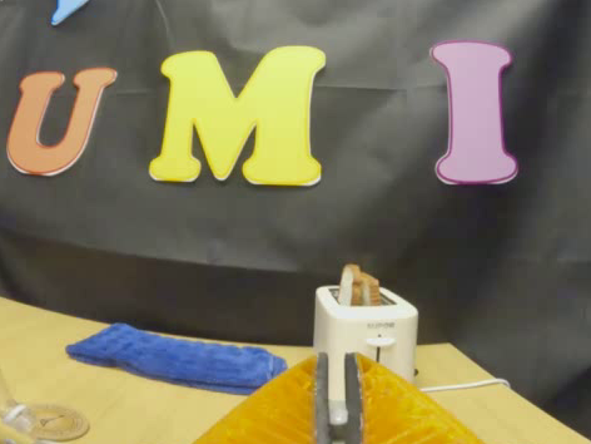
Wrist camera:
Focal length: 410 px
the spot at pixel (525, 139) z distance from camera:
61 centimeters
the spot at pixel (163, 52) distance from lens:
79 centimeters
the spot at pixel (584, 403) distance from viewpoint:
54 centimeters
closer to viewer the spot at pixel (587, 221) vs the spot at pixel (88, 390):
the spot at pixel (88, 390)
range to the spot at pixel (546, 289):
61 centimeters
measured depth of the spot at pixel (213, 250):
74 centimeters
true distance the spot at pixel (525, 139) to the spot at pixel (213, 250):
61 centimeters
